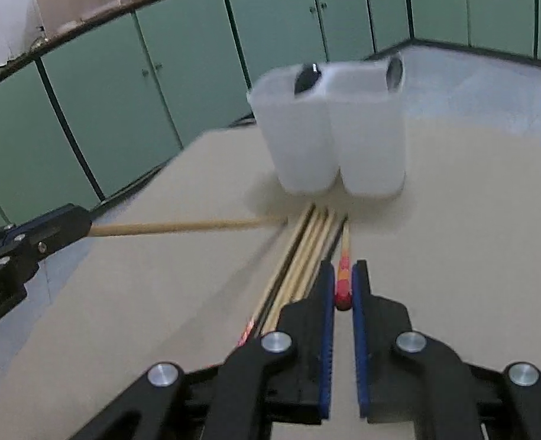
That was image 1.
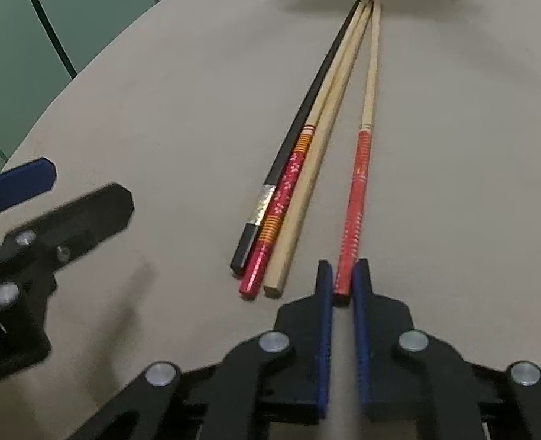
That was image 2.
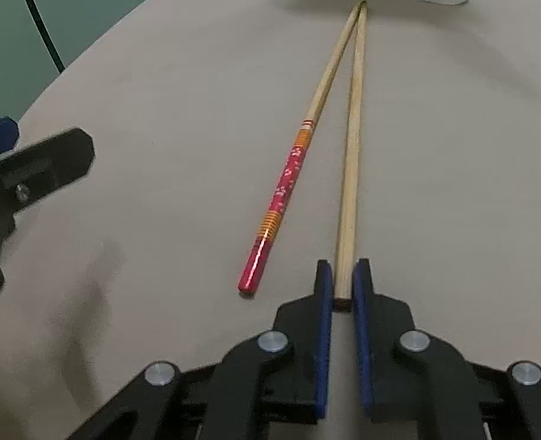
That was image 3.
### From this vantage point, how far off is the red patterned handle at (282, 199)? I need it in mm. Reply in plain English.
150 millimeters from the camera.

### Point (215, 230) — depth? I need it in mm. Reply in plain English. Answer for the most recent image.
153 millimeters from the camera.

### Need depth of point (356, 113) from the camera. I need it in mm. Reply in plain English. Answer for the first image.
It's 299 millimeters away.

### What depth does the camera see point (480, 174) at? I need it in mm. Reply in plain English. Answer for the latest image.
Depth: 138 millimeters.

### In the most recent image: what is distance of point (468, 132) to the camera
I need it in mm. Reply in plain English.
The depth is 153 millimeters.

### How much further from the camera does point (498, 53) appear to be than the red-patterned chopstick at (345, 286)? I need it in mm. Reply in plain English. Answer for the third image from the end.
Point (498, 53) is farther by 1613 millimeters.

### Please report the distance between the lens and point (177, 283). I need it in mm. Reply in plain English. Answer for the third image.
Close to 143 millimeters.

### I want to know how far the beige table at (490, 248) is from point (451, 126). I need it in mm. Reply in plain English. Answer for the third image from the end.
They're about 217 millimeters apart.

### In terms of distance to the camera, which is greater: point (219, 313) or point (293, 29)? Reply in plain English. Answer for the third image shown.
That would be point (293, 29).

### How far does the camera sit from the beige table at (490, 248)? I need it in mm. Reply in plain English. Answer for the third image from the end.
Estimated at 275 millimeters.

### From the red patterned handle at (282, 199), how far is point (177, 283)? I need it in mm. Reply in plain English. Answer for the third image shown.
My estimate is 55 millimeters.

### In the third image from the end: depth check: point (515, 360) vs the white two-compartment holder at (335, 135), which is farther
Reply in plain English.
The white two-compartment holder at (335, 135) is more distant.

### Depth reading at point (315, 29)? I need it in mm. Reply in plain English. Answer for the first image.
Close to 1717 millimeters.

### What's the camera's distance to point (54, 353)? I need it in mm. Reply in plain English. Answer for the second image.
About 145 millimeters.

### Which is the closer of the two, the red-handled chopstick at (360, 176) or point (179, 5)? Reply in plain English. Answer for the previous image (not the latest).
It looks like the red-handled chopstick at (360, 176) is nearer.

